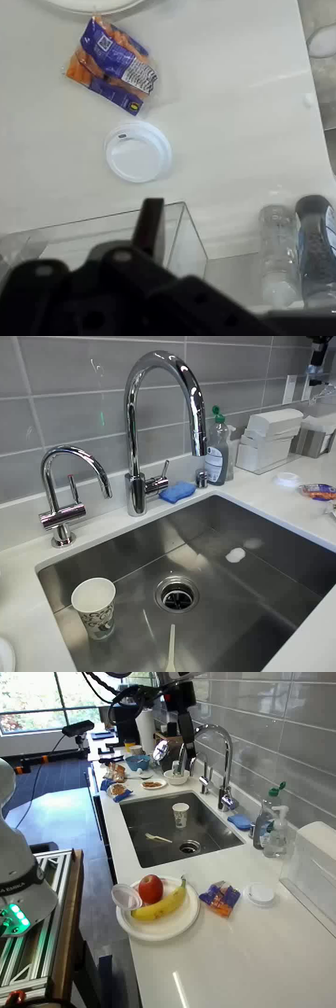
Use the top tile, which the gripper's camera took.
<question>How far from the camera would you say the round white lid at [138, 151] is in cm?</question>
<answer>56</answer>
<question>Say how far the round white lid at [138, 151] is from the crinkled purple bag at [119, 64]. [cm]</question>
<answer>13</answer>
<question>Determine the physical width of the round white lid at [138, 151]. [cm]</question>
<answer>9</answer>
